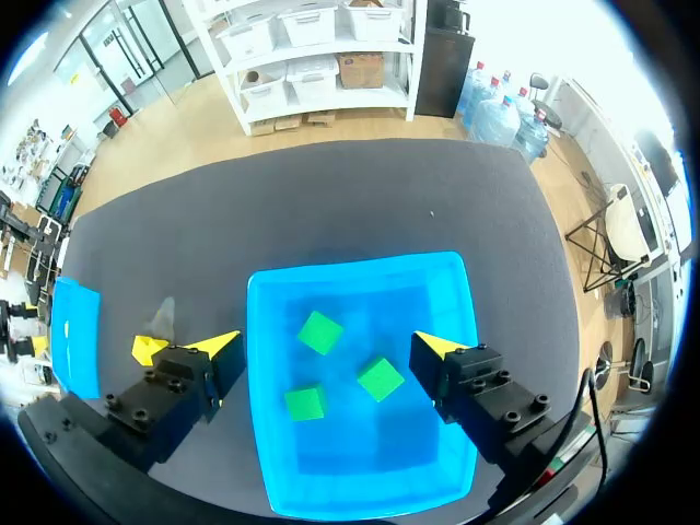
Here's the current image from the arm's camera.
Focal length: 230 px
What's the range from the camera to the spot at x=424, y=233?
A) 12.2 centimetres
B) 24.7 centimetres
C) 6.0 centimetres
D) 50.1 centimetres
B
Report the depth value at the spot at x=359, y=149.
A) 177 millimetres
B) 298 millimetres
B
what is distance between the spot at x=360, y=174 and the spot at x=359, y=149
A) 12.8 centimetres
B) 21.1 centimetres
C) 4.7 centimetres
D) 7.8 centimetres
C
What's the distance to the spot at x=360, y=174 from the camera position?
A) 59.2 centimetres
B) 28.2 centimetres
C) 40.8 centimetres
B
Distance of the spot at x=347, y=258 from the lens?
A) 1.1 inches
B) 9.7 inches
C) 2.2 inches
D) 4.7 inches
B
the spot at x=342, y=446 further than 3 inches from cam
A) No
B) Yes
B
